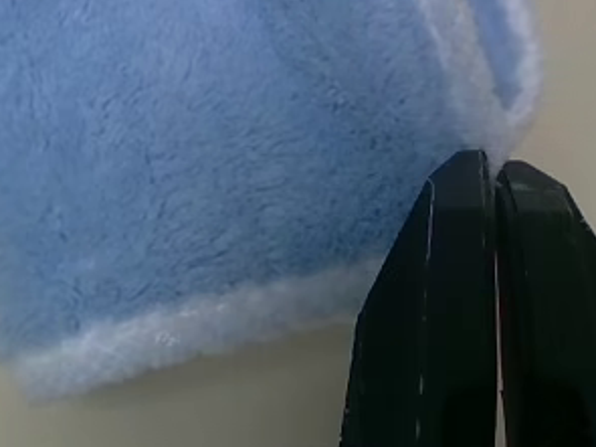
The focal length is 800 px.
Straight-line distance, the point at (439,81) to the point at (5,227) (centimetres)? Close to 7.7 centimetres.
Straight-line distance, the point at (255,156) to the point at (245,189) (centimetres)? Close to 0.6 centimetres.
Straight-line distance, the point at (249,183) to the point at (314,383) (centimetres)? Close to 4.8 centimetres.
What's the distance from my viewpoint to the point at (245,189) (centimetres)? Estimated at 14.3 centimetres.
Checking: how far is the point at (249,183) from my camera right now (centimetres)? Roughly 14.3 centimetres from the viewpoint.
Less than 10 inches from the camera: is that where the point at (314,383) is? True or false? True.
